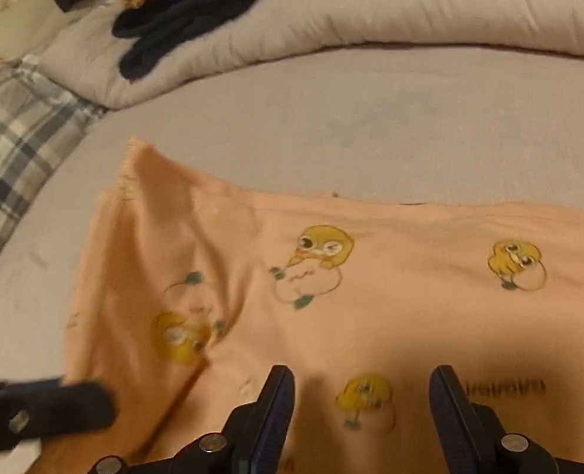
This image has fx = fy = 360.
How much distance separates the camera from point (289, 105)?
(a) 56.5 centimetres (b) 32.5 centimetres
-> b
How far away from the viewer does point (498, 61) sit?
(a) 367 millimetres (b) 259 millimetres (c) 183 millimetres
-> b
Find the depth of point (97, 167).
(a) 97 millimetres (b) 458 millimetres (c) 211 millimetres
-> b
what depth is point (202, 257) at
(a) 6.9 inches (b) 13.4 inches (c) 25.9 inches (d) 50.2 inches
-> a
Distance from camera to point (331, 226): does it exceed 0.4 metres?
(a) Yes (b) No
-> b
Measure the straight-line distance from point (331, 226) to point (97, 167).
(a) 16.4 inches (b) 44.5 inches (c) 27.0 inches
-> a
